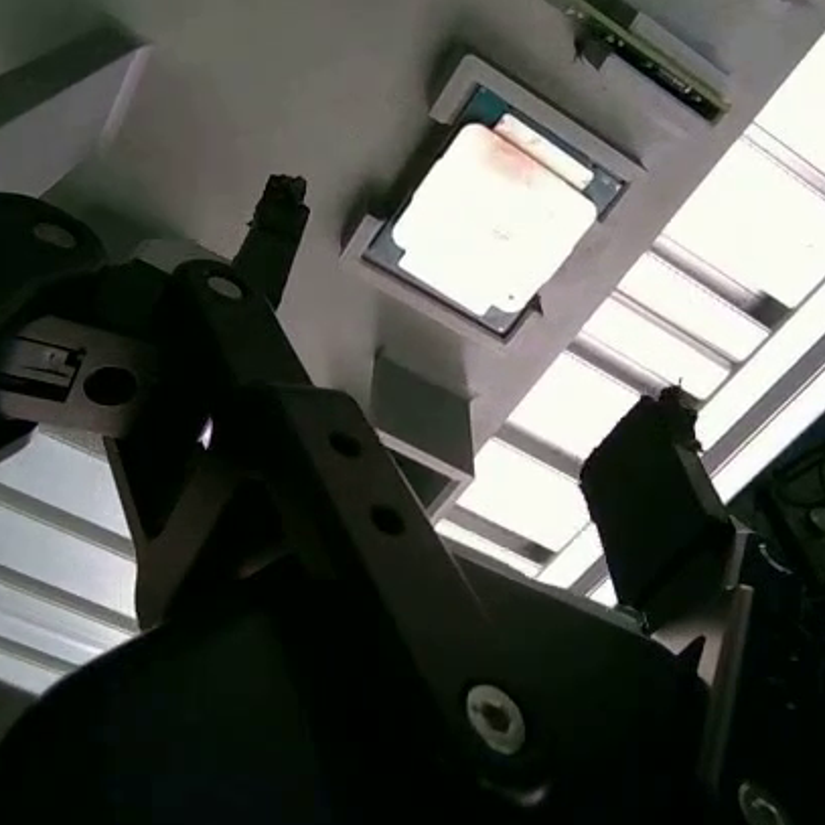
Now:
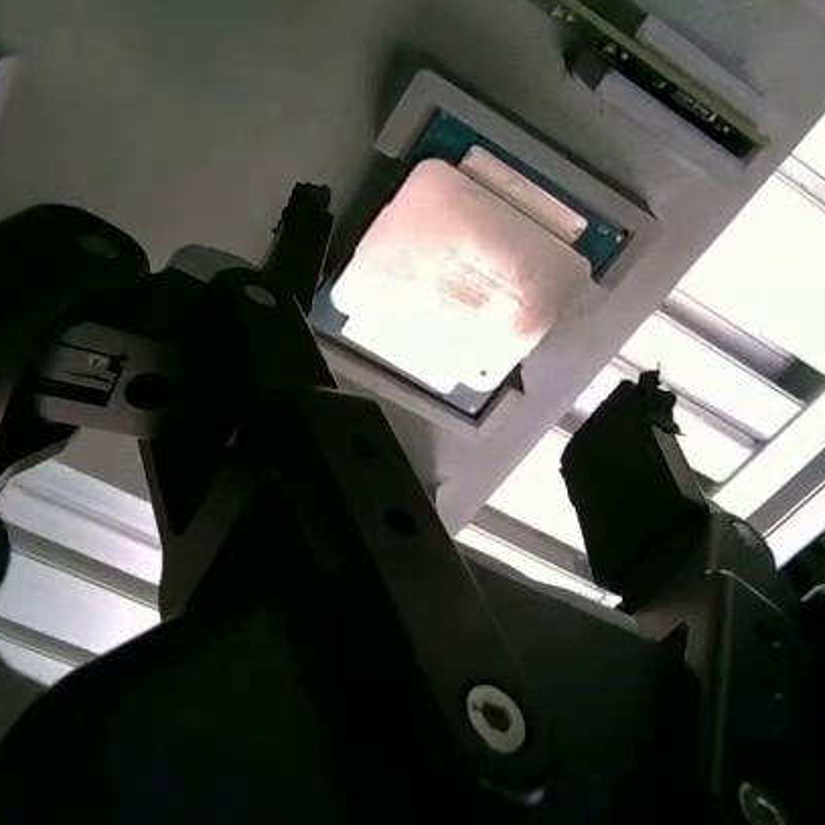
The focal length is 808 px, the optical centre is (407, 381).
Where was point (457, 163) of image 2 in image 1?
[492, 127]
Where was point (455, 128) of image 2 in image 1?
[491, 100]
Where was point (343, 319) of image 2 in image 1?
[401, 253]
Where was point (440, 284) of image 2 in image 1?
[478, 223]
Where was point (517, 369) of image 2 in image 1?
[537, 297]
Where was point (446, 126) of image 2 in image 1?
[485, 98]
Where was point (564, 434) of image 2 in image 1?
[574, 358]
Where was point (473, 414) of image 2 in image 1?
[502, 333]
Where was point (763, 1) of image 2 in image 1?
[728, 1]
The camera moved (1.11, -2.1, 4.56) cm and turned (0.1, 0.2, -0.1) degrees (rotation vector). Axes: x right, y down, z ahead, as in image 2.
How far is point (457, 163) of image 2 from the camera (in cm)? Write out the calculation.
Same point in image 1: (492, 127)
Lens distortion: small
Corrected for the turn = (492, 127) rotated by (-0.1, -0.2, 0.1) degrees = (490, 129)
Parallax in y = 129 - 163 = -34 px
Pixels from centre = 129 - 381 = -252 px
Depth = (focal length * move down - pixels from centre * move ahead) / parallax = (808 * (-2.1) - (-252) * 4.56) / (-34) = (-1696.8 - (-1149.12)) / (-34) = -547.68 / (-34) = 16.1 cm
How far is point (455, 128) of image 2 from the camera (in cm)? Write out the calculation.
Same point in image 1: (491, 100)
Lens distortion: small
Corrected for the turn = (491, 100) rotated by (-0.1, -0.2, 0.1) degrees = (489, 102)
Parallax in x = 489 - 455 = 34 px
Pixels from centre = 489 - 407 = 82 px
Depth = (focal length * move right - pixels from centre * move ahead) / parallax = (808 * 1.11 - 82 * 4.56) / 34 = (896.88 - 373.92) / 34 = 522.96 / 34 = 15.4 cm
